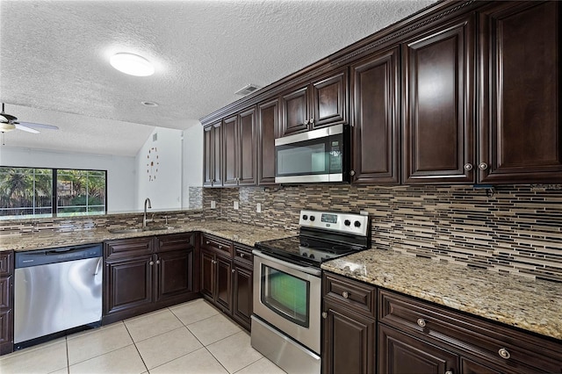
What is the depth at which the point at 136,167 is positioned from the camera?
8602 millimetres

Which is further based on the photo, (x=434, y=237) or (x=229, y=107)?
(x=229, y=107)

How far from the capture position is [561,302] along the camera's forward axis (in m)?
1.13

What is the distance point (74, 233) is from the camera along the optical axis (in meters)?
2.73

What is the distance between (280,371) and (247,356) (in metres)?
0.33

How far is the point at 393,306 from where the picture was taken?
53.9 inches

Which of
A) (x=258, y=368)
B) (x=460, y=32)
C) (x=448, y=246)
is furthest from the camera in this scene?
(x=258, y=368)

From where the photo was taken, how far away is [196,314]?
2.89 metres

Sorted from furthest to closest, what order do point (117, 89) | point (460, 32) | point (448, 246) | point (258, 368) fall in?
point (117, 89) > point (258, 368) > point (448, 246) > point (460, 32)

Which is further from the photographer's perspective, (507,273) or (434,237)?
(434,237)

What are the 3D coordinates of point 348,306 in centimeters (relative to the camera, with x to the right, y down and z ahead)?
(41, 73, 158)

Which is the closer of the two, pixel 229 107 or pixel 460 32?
pixel 460 32

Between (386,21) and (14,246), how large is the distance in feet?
10.9

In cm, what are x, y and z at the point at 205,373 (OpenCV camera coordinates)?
(-57, 141, 197)

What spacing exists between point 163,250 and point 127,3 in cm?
239

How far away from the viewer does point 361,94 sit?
1864 mm

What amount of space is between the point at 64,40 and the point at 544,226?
10.3 feet

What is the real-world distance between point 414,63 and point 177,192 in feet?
14.5

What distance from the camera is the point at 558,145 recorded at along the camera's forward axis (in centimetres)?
112

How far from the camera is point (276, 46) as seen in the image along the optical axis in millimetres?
1893

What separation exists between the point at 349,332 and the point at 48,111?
6.26 meters

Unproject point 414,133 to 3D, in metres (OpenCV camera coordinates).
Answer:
(0.82, -0.33, 1.60)

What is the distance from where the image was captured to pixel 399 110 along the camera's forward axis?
166 cm
